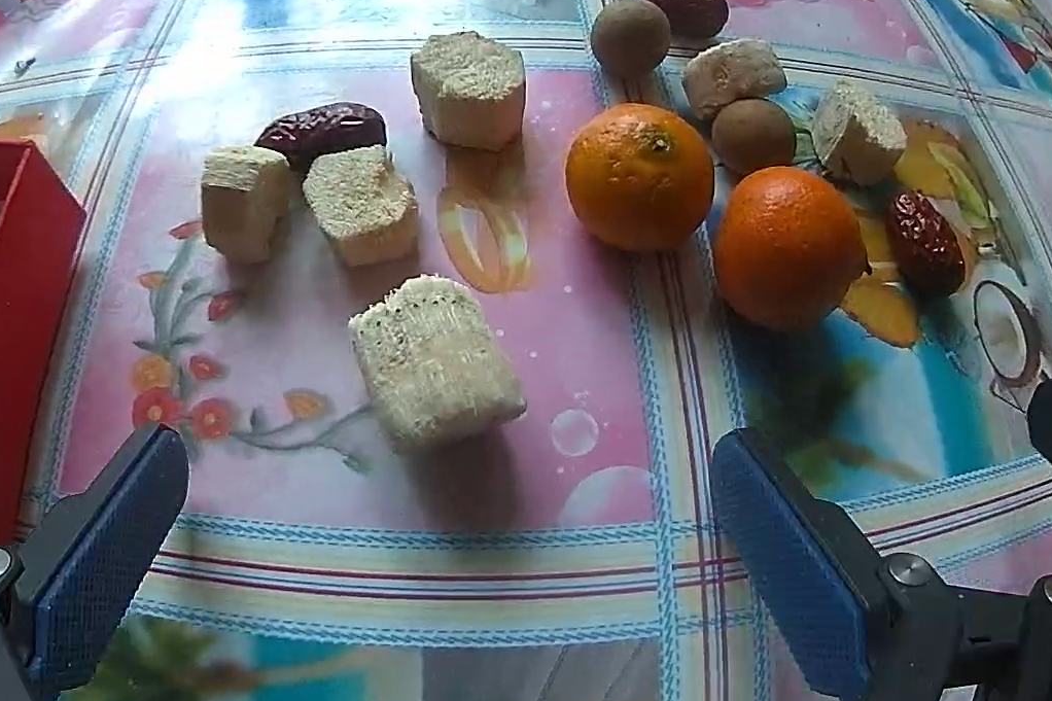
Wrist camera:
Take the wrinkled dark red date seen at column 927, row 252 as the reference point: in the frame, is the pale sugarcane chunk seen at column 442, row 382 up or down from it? Down
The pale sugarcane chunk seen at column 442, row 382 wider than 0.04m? No
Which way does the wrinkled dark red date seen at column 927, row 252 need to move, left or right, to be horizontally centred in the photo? Left
